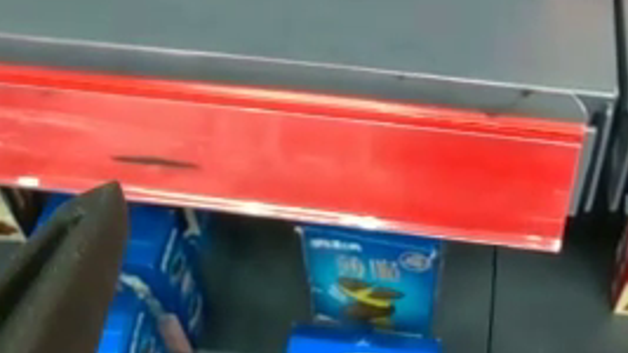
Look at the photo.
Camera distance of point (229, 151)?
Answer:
It's roughly 236 millimeters from the lens.
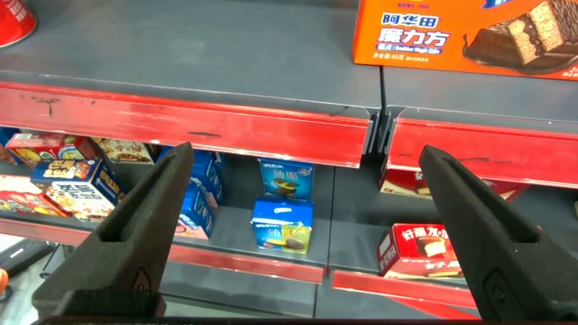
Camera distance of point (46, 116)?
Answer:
It's roughly 248 millimeters from the lens.
